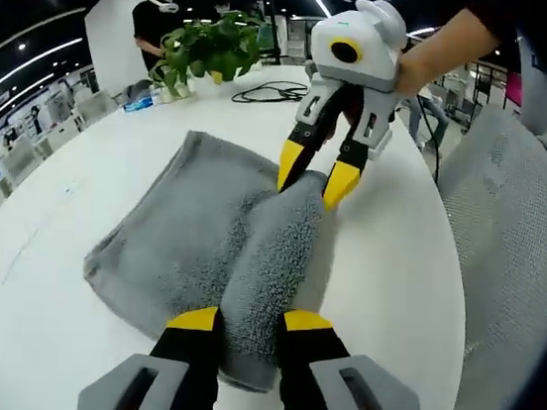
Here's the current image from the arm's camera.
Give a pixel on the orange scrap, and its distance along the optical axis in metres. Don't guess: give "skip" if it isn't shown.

skip

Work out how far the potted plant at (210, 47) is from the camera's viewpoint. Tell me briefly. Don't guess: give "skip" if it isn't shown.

Maybe 0.454 m.

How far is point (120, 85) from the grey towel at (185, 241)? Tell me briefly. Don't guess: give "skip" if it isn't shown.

Roughly 3.573 m in a straight line.

